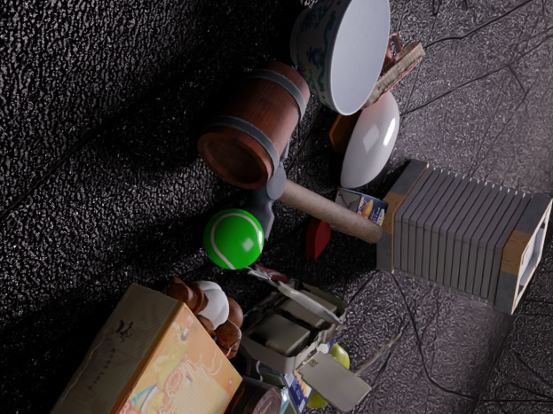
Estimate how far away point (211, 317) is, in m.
0.824
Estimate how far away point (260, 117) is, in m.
0.798
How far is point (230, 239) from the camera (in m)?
0.839
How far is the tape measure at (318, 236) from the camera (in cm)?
112.8
